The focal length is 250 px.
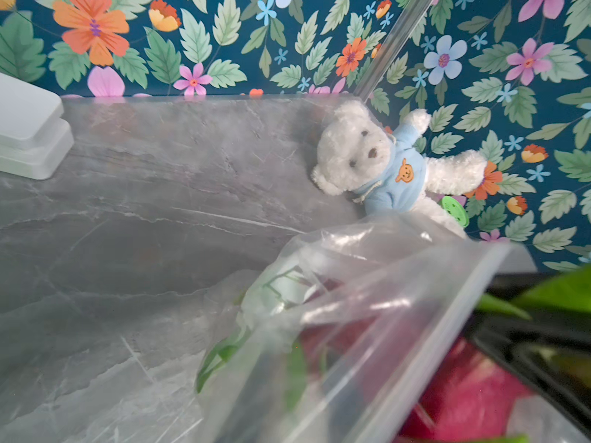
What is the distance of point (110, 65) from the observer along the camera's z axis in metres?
0.351

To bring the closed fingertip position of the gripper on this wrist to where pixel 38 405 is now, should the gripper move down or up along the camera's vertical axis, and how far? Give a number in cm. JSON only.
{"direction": "down", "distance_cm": 8.0}

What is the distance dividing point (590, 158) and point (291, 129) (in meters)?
0.552

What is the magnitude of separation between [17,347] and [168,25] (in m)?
0.381

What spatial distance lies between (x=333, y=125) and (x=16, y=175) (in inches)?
15.37

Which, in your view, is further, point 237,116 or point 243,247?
point 237,116

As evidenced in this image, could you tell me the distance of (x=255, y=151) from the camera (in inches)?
16.37

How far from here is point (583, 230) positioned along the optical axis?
0.467 meters

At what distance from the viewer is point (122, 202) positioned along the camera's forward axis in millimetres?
293

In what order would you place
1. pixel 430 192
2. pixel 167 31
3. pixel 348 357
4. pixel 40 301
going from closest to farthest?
pixel 348 357
pixel 40 301
pixel 167 31
pixel 430 192

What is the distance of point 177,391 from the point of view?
0.754 ft

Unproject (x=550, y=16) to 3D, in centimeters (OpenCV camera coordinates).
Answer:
(44.7, -33.6, 41.8)

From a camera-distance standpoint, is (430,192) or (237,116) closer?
(237,116)

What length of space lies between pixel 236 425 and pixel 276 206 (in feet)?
1.064

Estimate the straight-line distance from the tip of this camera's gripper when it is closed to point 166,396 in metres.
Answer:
0.200

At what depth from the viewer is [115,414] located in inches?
8.16

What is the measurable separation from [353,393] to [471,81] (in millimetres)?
675

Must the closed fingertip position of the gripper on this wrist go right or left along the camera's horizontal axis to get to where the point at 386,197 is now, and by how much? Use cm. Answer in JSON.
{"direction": "right", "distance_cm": 15.2}

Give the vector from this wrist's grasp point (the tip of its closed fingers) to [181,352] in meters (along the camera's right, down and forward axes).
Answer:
(-0.114, 0.069, 0.150)

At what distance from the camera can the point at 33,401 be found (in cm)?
19.3

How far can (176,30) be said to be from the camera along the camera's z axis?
36.0cm

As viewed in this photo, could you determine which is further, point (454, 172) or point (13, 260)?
point (454, 172)

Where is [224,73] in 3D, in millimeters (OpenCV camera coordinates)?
(-125, -248, 449)

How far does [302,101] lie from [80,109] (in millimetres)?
383

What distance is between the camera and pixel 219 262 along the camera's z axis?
0.991 feet

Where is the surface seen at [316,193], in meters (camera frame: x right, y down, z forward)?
(0.037, -0.045, 0.425)

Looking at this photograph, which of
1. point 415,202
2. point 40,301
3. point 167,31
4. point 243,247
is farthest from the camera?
point 415,202
